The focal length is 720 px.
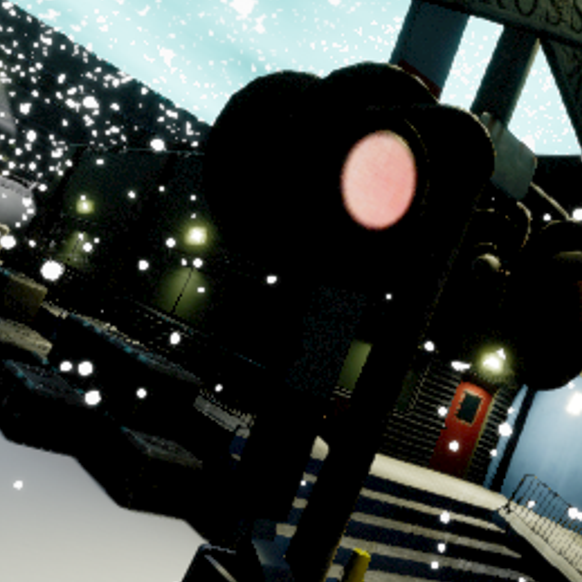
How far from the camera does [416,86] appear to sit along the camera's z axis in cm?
238

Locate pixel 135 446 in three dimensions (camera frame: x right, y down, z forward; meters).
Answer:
(-2.05, 2.12, 10.56)

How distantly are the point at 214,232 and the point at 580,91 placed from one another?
570 inches

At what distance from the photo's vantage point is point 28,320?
18.7m

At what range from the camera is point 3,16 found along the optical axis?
44.7m

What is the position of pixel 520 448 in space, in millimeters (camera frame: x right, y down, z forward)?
(6040, 4051, 18222)

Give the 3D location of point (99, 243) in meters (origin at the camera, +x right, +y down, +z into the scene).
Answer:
(-5.54, -1.50, 22.71)

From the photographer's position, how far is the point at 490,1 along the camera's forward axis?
2.60 m

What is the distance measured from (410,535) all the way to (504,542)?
3319 millimetres

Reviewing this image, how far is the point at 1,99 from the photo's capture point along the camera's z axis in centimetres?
4568

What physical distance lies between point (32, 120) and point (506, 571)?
138 feet

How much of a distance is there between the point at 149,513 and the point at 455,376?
874 cm

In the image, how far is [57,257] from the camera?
82.3 feet

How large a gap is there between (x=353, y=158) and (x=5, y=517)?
24.5 feet

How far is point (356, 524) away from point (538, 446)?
8.82 meters

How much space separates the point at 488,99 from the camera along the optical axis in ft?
9.38

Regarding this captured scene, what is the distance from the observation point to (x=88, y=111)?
48507 mm

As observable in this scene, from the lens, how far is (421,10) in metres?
2.61
